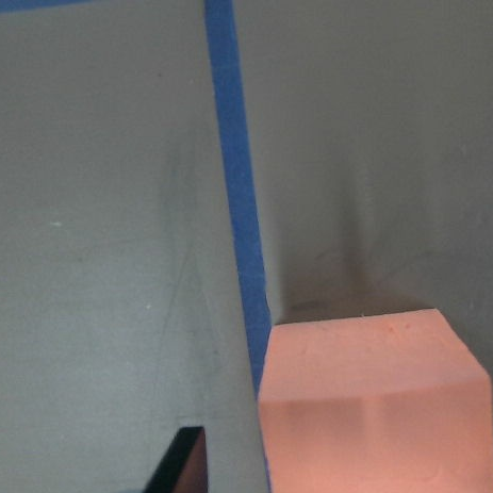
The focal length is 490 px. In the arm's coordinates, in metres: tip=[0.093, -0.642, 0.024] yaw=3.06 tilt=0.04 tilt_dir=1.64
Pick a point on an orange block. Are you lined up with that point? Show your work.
Orange block: at (376, 421)
Where the gripper would land: (353, 435)
Offset right in the picture ≈ 0.004 m
Offset up in the picture ≈ 0.021 m
Picture right, in the arm's axes = (cos(yaw), sin(yaw)) = (cos(3.06), sin(3.06)) = (-0.997, 0.082)
Picture up, in the arm's axes = (-sin(yaw), cos(yaw)) = (-0.082, -0.997)
Move = offset right · picture right + offset up · picture up = 0.004 · (-0.997, 0.082) + 0.021 · (-0.082, -0.997) = (-0.006, -0.021) m
New position = tip + move = (0.093, -0.642) + (-0.006, -0.021) = (0.087, -0.663) m
Length of the move = √((-0.006)² + (-0.021)²) = 0.022 m
Lined up (within 0.02 m)? 0.022 ≥ 0.02, so no
